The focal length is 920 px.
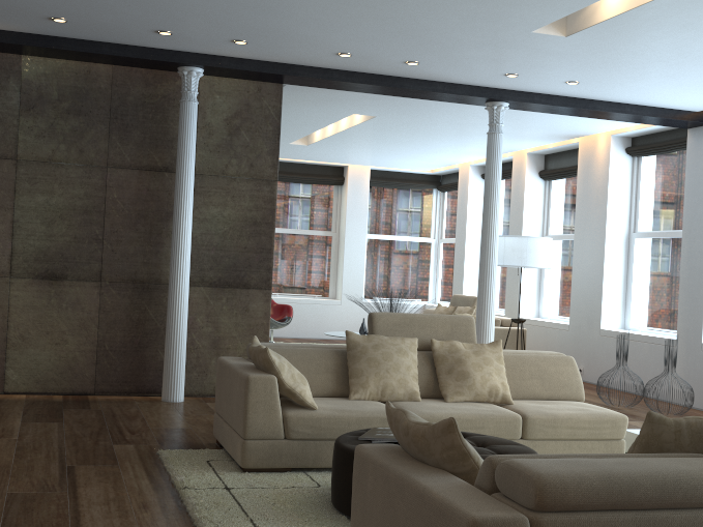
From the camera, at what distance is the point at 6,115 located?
7.71 metres

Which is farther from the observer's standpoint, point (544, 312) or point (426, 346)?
point (544, 312)

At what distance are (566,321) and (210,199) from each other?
19.8 feet

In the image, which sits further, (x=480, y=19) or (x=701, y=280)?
(x=701, y=280)

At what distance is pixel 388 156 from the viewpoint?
46.8 feet

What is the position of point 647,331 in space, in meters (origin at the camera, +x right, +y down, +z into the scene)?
(3.43, 0.79, 10.78)

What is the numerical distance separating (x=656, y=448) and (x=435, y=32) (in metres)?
4.37

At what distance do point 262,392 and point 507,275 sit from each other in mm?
8568

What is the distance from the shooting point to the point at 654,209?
35.6 feet

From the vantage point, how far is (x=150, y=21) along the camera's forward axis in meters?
6.81

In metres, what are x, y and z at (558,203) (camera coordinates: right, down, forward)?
(2.88, -0.84, 12.88)

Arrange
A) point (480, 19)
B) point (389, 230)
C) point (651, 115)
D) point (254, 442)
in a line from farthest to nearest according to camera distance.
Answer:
point (389, 230) > point (651, 115) > point (480, 19) > point (254, 442)

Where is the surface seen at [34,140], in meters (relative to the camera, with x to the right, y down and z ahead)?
(-2.71, -1.06, 7.78)

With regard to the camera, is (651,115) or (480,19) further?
(651,115)

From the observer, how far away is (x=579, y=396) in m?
6.54

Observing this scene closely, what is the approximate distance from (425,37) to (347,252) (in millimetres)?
9017

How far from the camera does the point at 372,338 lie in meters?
6.13

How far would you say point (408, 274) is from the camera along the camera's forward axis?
1650 cm

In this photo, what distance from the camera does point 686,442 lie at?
10.1 ft

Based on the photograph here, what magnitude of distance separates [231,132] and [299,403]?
11.8ft

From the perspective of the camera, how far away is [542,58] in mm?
7411

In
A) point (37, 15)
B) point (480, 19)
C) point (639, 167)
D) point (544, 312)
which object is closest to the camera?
point (480, 19)

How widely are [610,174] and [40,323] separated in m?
6.84
